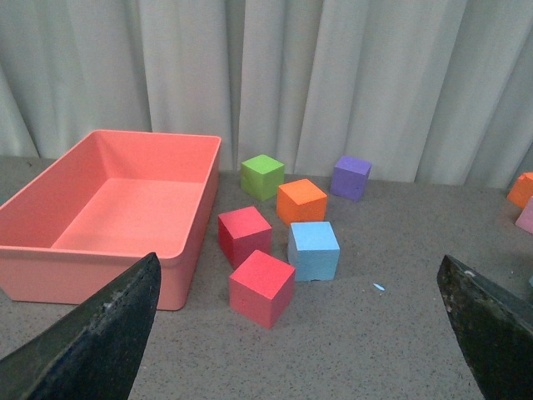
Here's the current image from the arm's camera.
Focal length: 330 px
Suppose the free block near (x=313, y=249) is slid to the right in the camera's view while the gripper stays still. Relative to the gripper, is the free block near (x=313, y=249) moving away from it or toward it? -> Away from it.
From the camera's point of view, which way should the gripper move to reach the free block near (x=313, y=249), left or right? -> Right.
